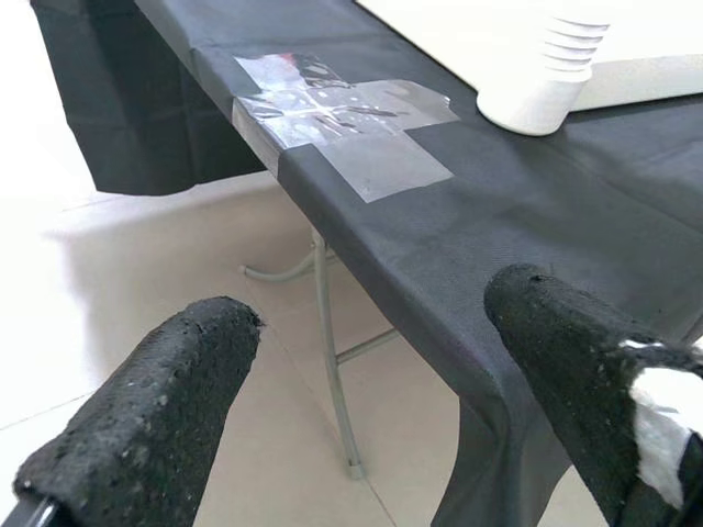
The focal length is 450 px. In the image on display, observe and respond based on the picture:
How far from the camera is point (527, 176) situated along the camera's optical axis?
0.771 feet

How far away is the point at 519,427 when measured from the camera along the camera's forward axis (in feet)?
0.446

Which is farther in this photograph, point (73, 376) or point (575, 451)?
point (73, 376)

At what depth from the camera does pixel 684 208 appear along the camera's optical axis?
0.769ft

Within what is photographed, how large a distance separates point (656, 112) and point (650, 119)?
14 millimetres

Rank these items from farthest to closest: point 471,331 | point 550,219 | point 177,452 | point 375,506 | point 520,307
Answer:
point 375,506, point 550,219, point 471,331, point 520,307, point 177,452

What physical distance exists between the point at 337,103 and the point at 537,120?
0.115m

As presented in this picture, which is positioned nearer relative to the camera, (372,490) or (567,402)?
(567,402)

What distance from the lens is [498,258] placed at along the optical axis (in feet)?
0.605

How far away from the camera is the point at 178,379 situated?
67 mm

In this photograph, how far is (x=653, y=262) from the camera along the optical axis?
19.8 cm

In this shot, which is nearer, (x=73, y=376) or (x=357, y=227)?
(x=357, y=227)

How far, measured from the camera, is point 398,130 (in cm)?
24.7

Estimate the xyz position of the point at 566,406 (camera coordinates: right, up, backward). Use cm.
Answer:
(3.5, -2.4, -7.4)

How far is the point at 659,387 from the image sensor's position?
0.058m

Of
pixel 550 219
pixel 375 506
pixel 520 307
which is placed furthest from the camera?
pixel 375 506

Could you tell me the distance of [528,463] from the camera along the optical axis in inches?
5.60

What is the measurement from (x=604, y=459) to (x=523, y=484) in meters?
0.090

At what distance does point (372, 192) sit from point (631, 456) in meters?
0.156

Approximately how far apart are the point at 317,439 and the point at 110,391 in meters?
0.811

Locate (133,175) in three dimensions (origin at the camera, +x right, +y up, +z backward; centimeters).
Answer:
(-47.7, 18.3, -94.0)

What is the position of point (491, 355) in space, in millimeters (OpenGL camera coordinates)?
(43, -31, -145)

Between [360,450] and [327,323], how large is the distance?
9.45 inches
